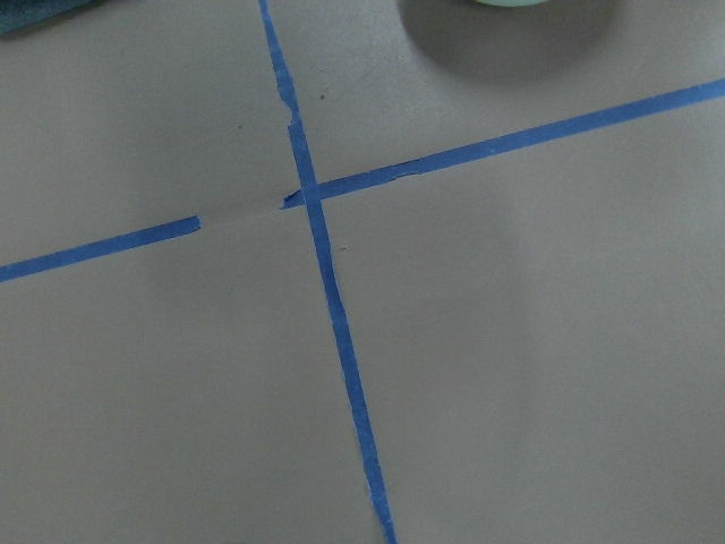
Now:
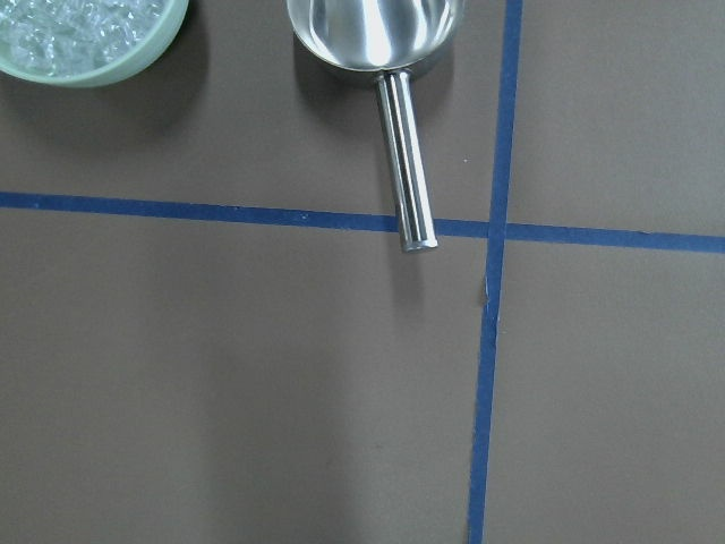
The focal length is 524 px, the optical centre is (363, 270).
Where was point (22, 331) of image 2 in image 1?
[513, 284]
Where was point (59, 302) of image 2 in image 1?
[544, 241]
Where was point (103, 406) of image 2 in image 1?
[626, 333]
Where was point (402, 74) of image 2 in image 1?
out of view
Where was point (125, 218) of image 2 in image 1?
[586, 135]
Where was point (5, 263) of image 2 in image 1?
[474, 221]
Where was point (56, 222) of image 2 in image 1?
[515, 163]
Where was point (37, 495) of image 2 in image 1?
[585, 452]
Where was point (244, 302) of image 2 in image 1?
out of view
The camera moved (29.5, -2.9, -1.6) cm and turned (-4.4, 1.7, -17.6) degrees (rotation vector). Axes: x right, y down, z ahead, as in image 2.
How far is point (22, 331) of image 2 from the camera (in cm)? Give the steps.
Same point in image 1: (513, 284)
Lens distortion: small
Corrected for the turn = (513, 284) rotated by (4.4, -1.7, 17.6) degrees = (491, 286)
Disparity in x = 491 - 22 = 469 px
Pixels from centre = 491 - 363 = 128 px
Depth = (focal length * move right - pixels from centre * move ahead) / disparity = (524 * 29.5 - 128 * (-1.6)) / 469 = (15458 - (-204.8)) / 469 = 15662.8 / 469 = 33.4 cm
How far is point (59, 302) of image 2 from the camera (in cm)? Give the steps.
Same point in image 1: (544, 241)
Lens distortion: small
Corrected for the turn = (544, 241) rotated by (4.4, -1.7, 17.6) degrees = (534, 255)
Disparity in x = 534 - 59 = 475 px
Pixels from centre = 534 - 363 = 171 px
Depth = (focal length * move right - pixels from centre * move ahead) / disparity = (524 * 29.5 - 171 * (-1.6)) / 475 = (15458 - (-273.6)) / 475 = 15731.6 / 475 = 33.1 cm
